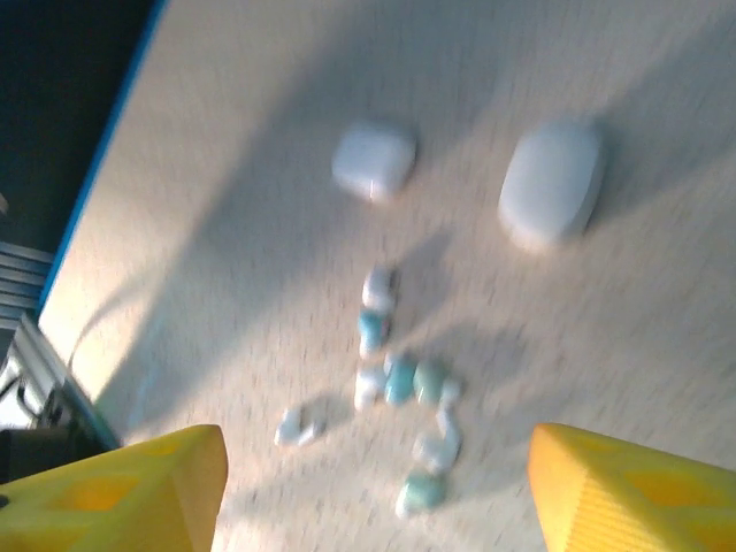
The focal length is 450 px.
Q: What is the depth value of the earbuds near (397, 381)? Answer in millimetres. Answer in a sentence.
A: The camera is separated from the earbuds near (397, 381) by 244 mm.
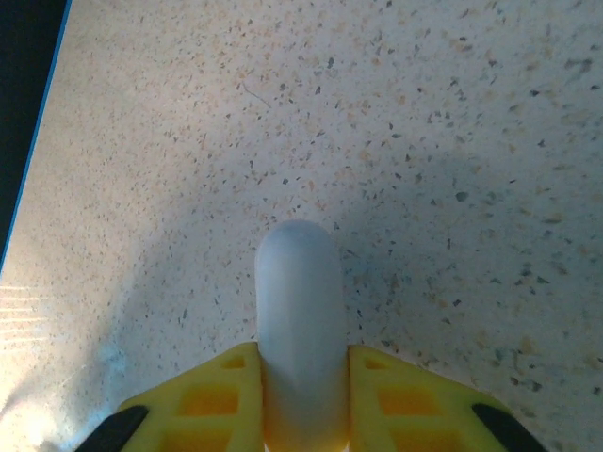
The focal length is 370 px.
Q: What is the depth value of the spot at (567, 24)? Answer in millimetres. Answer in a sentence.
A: The camera is separated from the spot at (567, 24) by 98 mm.
